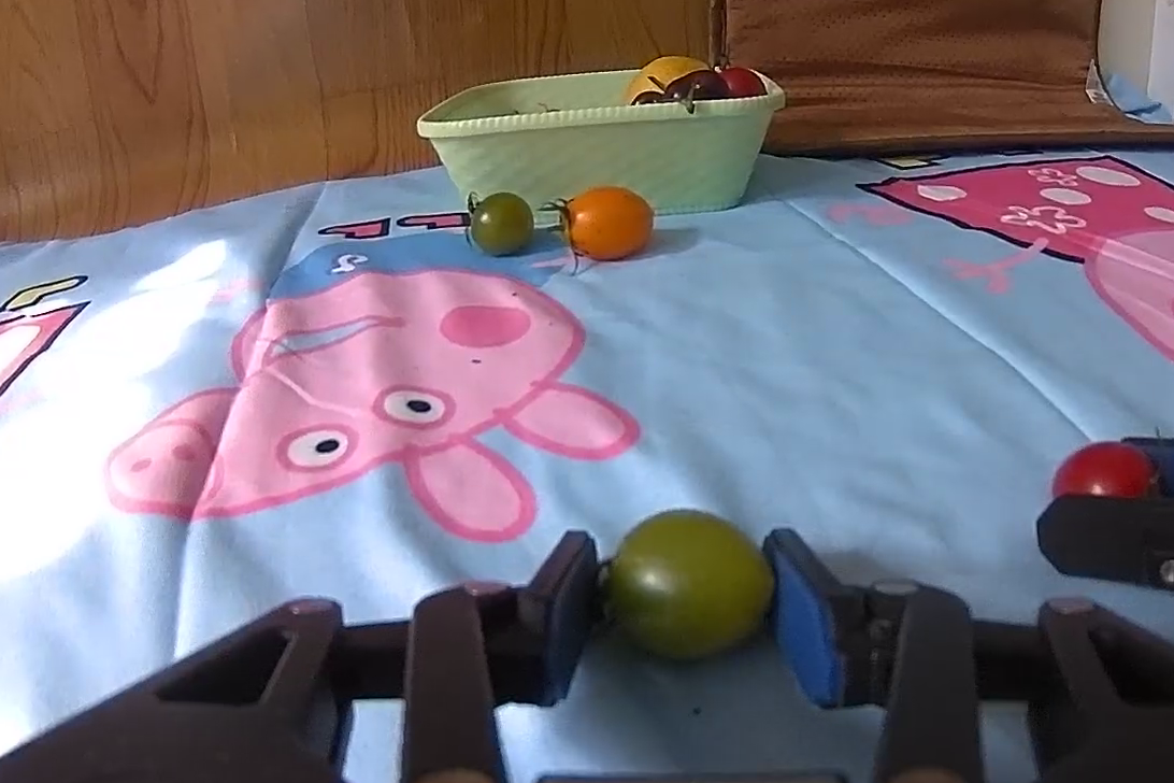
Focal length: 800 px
In this photo, with respect to the blue cartoon-print cloth seen at (88, 454), does the pale green basket seen at (537, 139) appear left or right?
=> Right.
Given that the small dark green tomato seen at (685, 585) won't move, must the blue cartoon-print cloth seen at (88, 454) go left or right to reach it?
=> Right.
Hey, can you tell me if the small dark green tomato seen at (685, 585) is narrower than 0.01 m? Return a boolean.
=> False
If the robot picked up the small dark green tomato seen at (685, 585) and carried it to the blue cartoon-print cloth seen at (88, 454), would that object end up farther from the camera or closer to it than where it started?
=> Farther.
